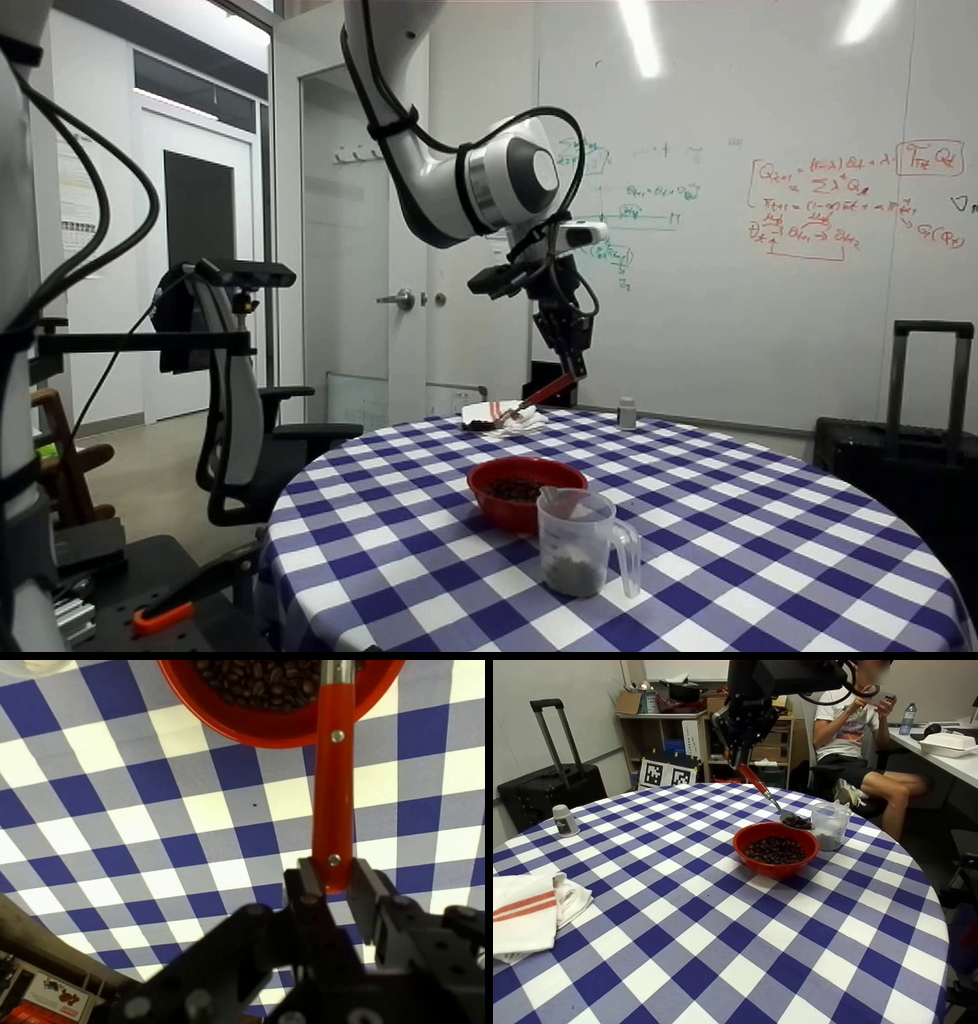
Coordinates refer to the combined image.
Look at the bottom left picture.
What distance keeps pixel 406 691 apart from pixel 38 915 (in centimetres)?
49.7

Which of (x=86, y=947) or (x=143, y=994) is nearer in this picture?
(x=143, y=994)

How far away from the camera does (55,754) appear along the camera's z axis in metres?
0.351

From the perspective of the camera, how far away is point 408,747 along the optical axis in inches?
12.33

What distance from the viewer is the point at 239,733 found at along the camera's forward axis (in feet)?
0.866

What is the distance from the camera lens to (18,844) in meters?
0.425

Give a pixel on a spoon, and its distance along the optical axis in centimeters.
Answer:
[335, 786], 15.1 centimeters

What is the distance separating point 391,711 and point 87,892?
1.277 feet

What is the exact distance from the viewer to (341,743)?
14.8 centimetres

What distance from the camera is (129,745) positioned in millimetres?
338

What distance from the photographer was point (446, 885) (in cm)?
40.6

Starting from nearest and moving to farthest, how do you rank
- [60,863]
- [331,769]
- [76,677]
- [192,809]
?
1. [331,769]
2. [76,677]
3. [192,809]
4. [60,863]

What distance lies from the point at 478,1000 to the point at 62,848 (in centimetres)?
42.8

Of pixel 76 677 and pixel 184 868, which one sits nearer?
pixel 76 677

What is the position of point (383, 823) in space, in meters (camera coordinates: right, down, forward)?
(0.141, -0.018, 0.362)

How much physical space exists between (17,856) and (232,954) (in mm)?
421

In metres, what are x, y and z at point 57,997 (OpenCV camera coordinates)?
(-0.844, 0.714, 1.748)

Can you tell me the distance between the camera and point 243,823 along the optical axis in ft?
1.239
